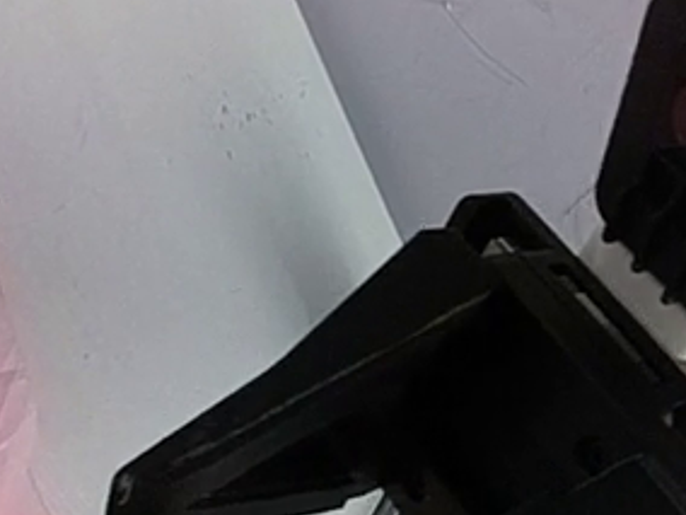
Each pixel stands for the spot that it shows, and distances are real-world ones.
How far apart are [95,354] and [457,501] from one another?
0.951ft

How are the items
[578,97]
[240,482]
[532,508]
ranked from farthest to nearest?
[578,97]
[240,482]
[532,508]

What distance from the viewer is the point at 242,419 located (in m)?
0.131

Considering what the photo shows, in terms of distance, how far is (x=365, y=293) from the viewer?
0.487 ft

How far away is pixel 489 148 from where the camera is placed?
695mm

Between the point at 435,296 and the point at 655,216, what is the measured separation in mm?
42

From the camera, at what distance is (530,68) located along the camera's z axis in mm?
653

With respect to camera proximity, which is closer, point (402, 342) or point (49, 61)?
point (402, 342)

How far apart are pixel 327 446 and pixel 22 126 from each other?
31.1cm

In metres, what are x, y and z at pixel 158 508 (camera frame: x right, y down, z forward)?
(-0.031, 0.040, 0.127)

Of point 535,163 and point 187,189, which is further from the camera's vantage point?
point 535,163

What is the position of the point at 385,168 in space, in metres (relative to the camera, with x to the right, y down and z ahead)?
(0.038, -0.080, 0.738)

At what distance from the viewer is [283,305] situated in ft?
1.838

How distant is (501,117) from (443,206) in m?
0.101

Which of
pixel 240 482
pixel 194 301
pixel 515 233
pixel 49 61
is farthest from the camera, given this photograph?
pixel 194 301

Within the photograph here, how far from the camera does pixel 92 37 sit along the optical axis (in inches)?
18.31

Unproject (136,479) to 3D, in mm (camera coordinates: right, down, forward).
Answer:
(-34, 35, 125)

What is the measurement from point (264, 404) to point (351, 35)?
0.606 meters

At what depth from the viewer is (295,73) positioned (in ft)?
2.114

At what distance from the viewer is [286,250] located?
58.0cm

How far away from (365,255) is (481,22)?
21.3 centimetres

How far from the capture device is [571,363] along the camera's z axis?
14.5cm

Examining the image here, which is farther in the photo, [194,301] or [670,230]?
[194,301]
